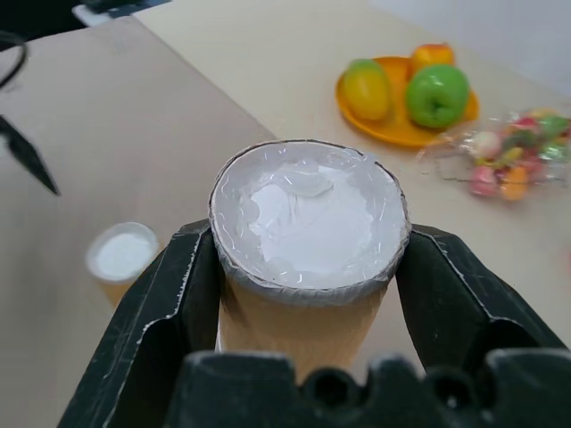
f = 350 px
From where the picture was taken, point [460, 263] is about 7.0 cm away.
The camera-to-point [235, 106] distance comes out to 52.1 cm.
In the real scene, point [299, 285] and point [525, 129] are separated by 45.2 cm, point to point.
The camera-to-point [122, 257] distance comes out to 25.9 cm.
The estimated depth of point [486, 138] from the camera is 40.7 cm.
